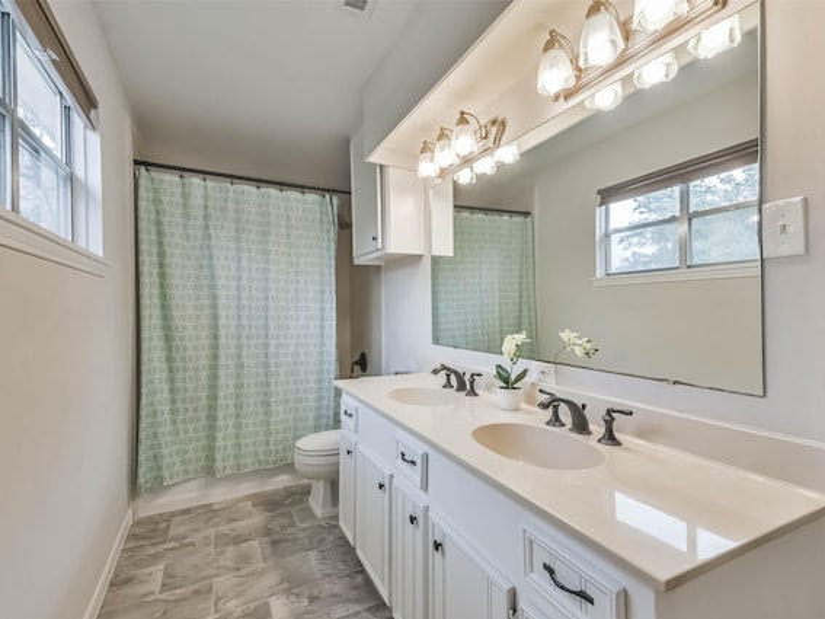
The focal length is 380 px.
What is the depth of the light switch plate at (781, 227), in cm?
83.7
